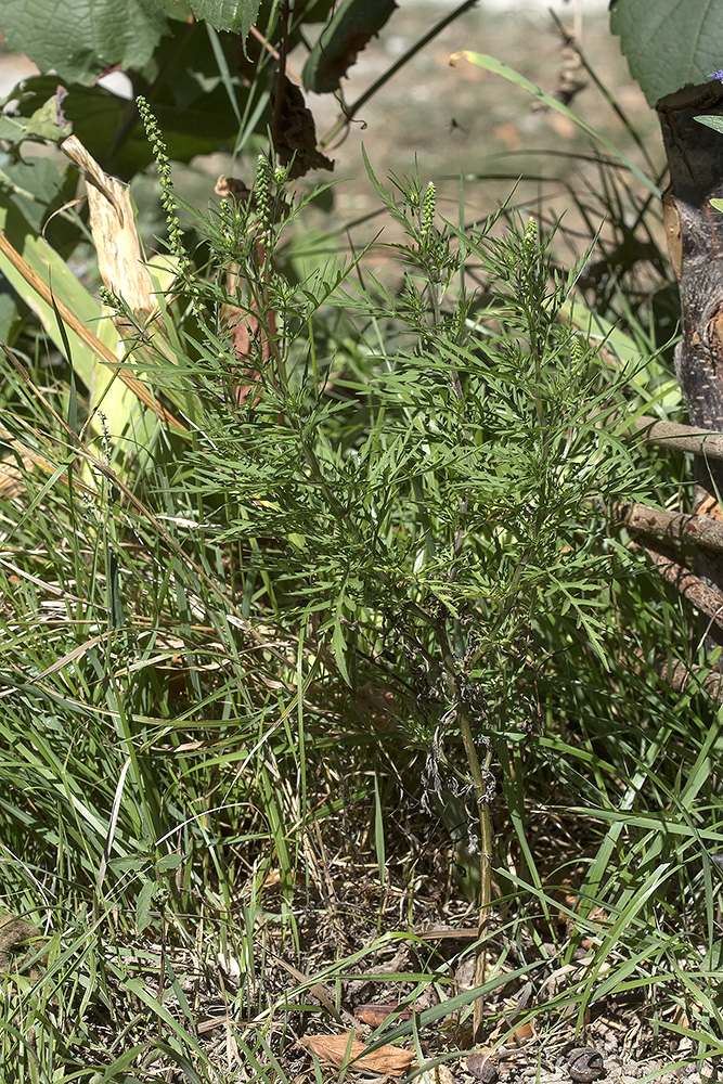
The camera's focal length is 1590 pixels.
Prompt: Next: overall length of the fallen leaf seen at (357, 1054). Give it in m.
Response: 0.063 meters

